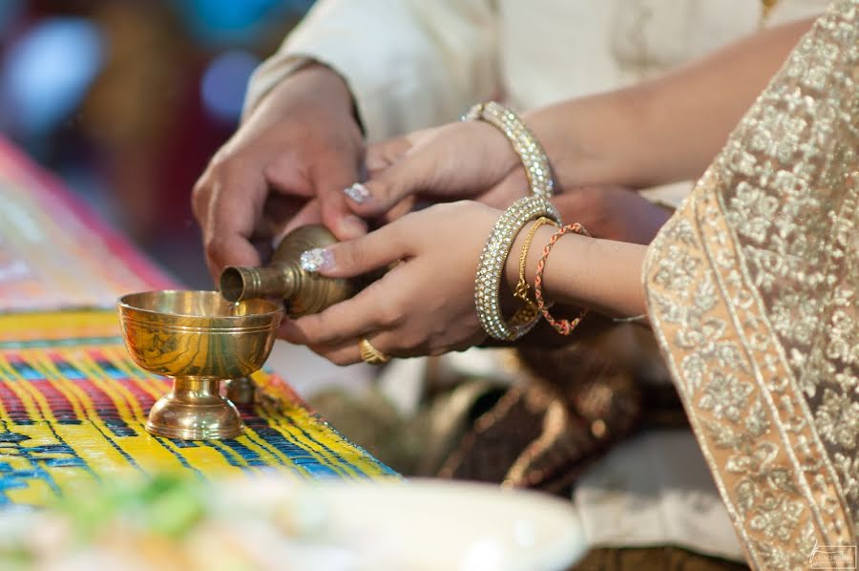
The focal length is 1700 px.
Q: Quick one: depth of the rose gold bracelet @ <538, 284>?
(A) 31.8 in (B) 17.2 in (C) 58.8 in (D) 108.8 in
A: A
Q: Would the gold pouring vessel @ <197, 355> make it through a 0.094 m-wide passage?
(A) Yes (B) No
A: A
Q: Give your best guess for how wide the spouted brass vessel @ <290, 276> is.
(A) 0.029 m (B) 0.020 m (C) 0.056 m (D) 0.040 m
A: D
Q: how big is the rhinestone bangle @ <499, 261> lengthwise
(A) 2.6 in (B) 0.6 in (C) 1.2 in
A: A
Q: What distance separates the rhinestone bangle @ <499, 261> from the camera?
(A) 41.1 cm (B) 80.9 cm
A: B
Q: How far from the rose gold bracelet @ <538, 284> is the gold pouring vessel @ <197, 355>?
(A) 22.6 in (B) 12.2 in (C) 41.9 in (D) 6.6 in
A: D
